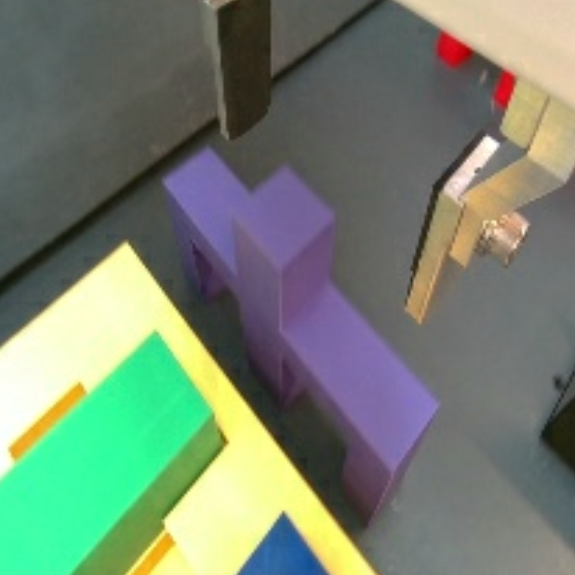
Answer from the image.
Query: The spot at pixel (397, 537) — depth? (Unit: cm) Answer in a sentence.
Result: The spot at pixel (397, 537) lies at roughly 22 cm from the camera.
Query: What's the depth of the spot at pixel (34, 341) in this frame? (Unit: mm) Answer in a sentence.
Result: From the viewpoint of this photo, the spot at pixel (34, 341) is 203 mm away.
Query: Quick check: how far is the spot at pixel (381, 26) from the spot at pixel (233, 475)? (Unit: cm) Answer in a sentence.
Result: A string stretched from the spot at pixel (381, 26) to the spot at pixel (233, 475) would measure 36 cm.
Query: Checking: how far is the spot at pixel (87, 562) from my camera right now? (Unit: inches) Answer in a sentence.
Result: Seen from the camera, the spot at pixel (87, 562) lies at a depth of 6 in.
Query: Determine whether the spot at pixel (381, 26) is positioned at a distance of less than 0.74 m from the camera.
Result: yes
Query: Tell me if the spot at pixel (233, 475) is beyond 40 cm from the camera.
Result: no
